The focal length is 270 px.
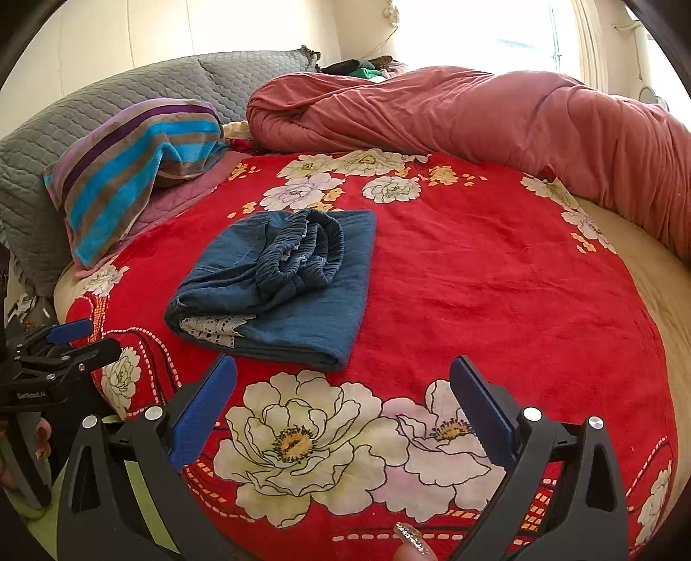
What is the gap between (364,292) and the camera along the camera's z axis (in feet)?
0.788

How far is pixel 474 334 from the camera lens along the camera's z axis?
0.200 m

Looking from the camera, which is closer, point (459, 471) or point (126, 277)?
point (459, 471)

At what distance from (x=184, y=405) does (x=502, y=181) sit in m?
0.556

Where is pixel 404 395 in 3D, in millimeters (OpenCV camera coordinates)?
(43, 77, 169)

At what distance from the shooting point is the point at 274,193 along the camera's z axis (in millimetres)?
505

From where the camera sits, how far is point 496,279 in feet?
0.801

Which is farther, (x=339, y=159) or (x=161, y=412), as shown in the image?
(x=339, y=159)

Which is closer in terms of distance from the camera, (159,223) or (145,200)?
(145,200)

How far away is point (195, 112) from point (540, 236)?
0.921 metres

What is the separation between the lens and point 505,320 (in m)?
0.204

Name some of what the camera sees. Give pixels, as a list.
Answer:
- grey quilted headboard (65,129)

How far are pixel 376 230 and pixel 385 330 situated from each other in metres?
0.173

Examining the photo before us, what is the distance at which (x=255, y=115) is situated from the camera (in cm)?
73.0

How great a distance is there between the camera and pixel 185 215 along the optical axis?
514mm

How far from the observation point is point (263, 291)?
22.3 cm

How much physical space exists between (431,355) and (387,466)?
92 mm

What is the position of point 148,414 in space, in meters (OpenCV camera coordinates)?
(-0.063, 0.042, 0.061)
